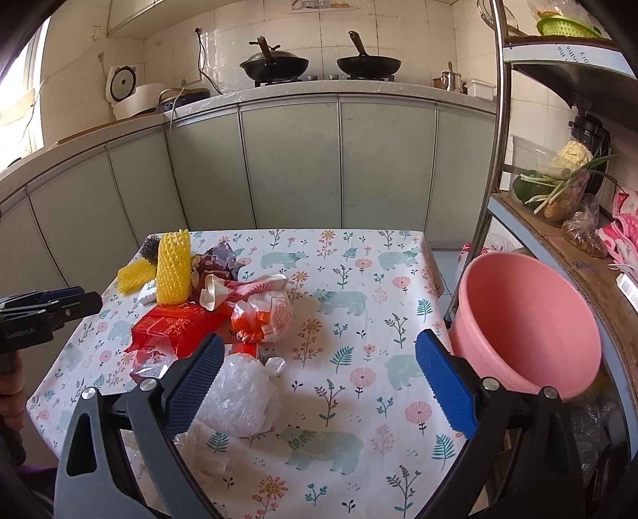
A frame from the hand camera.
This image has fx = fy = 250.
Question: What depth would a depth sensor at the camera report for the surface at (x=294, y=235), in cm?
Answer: 38.0

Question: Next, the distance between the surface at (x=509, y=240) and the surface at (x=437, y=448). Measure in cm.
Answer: 107.4

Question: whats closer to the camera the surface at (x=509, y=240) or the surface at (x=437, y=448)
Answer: surface at (x=437, y=448)

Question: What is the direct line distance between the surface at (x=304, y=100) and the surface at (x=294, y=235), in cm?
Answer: 69.5

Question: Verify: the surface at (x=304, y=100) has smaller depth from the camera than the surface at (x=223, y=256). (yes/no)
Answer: No

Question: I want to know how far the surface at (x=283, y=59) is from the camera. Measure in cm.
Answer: 78.7

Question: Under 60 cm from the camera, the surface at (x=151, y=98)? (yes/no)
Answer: No

